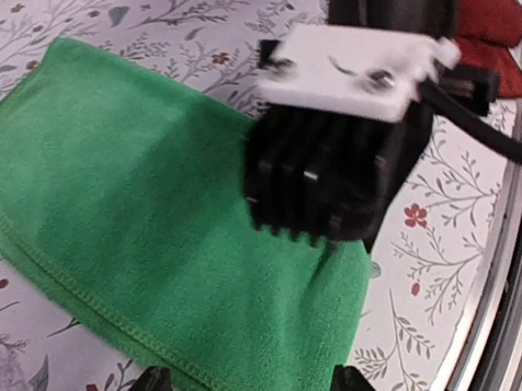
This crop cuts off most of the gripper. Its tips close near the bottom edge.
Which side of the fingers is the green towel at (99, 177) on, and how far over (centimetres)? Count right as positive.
-8.9
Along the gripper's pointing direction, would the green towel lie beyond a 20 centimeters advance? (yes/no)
No.
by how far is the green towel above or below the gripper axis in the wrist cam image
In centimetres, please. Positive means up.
0.8
